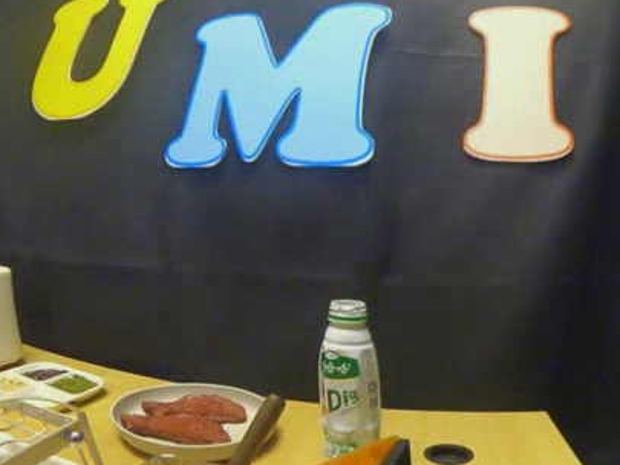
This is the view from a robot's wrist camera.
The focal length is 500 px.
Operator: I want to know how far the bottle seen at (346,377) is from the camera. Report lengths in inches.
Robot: 17.6 inches.
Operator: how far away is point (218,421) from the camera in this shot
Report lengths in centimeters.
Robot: 54.1 centimeters.
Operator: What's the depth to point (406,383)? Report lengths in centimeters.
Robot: 66.8 centimeters.
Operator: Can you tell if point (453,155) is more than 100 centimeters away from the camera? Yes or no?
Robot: No.
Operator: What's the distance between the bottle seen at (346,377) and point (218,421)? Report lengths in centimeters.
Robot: 19.8 centimeters.
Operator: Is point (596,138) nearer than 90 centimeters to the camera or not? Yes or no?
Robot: Yes.
